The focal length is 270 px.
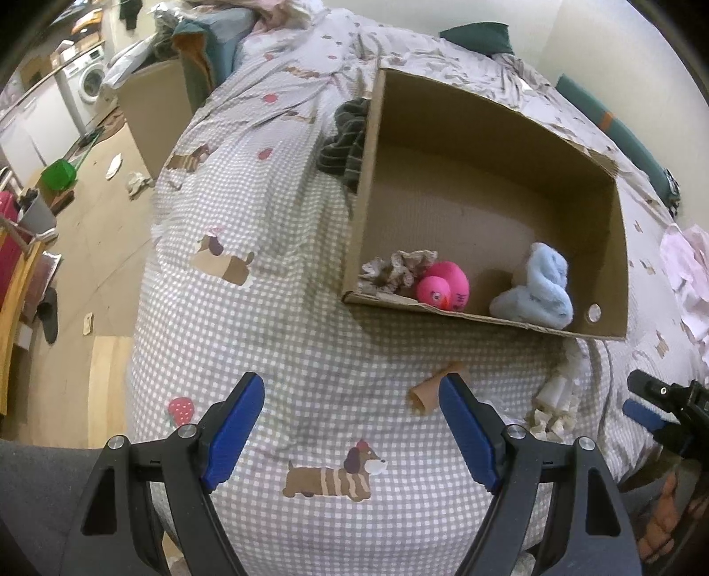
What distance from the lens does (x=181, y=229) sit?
250mm

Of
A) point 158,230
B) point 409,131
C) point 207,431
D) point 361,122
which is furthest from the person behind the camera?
point 158,230

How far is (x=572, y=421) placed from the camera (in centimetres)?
17.6

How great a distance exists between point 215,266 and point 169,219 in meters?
0.14

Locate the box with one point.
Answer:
[615,266]

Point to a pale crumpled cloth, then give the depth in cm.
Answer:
[561, 423], 18.1 cm

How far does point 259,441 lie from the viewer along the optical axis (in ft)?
0.57

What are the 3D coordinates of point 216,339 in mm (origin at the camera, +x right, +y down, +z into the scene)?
(-109, 31, 200)

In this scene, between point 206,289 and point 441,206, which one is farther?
point 441,206

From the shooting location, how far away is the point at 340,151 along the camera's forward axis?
27.4cm

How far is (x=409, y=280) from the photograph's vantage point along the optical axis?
0.22 metres

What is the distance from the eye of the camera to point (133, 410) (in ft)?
0.55

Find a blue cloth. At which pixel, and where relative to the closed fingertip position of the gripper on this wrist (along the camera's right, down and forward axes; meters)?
(539, 295), offset (0.147, -0.040, 0.047)

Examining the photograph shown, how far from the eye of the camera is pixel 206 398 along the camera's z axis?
0.18 m

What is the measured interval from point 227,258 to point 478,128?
0.877 feet

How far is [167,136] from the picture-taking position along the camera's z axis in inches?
22.22

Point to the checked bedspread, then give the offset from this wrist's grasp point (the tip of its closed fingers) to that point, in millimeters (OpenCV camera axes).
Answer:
(274, 336), offset (-59, -7, 75)

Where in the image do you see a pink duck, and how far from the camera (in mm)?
(443,289), 209 mm

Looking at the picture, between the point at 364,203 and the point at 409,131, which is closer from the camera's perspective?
the point at 364,203

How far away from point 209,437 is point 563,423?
0.28 metres

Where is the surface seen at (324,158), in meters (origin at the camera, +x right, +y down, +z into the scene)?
(-0.031, -0.166, 0.287)

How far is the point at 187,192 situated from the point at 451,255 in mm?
316

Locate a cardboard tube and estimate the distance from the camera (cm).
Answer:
[425,391], 19.7 cm
